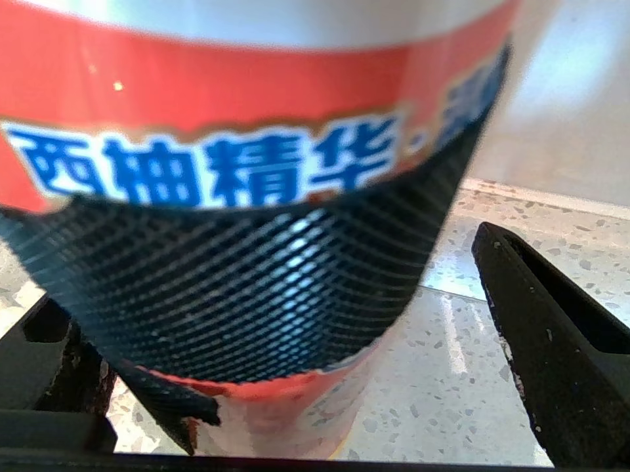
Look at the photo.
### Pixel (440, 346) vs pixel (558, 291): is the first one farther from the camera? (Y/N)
Y.

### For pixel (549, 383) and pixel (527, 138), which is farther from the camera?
pixel (527, 138)

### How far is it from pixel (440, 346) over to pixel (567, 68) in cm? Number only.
9.2

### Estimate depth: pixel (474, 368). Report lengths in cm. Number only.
13.9

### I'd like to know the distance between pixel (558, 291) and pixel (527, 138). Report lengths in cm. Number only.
5.8

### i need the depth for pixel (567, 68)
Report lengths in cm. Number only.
13.1

